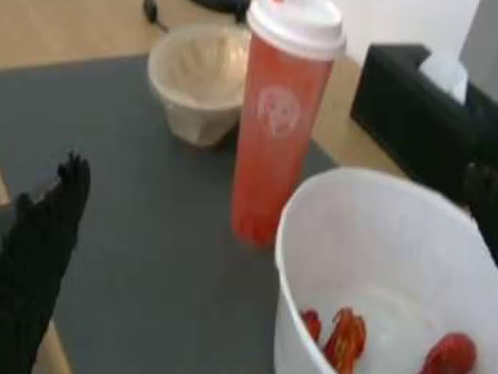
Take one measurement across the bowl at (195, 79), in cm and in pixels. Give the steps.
True size ≈ 15.0 cm
Edge pixels: (189, 142), (201, 26)
Size in the image = √((201 − 189)² + (142 − 26)²) = 117 px
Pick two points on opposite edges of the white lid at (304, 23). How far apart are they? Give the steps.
True size ≈ 8.6 cm
Edge pixels: (251, 1), (345, 41)
Size in the image = √((345 − 251)² + (41 − 1)²) = 102 px
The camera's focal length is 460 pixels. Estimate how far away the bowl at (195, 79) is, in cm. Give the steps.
Depth = focal length × true size / size in the image = 460 × 15.0 / 117 = 59.0 cm
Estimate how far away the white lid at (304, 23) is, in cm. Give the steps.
Depth = focal length × true size / size in the image = 460 × 8.6 / 102 = 38.8 cm
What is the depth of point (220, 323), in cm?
41.5
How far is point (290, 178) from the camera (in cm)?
45.2
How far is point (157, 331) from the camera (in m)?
0.394
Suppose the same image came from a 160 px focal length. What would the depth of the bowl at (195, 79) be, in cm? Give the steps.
Depth = focal length × true size / size in the image = 160 × 15.0 / 117 = 20.5 cm
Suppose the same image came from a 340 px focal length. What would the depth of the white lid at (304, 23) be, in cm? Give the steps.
Depth = focal length × true size / size in the image = 340 × 8.6 / 102 = 28.7 cm
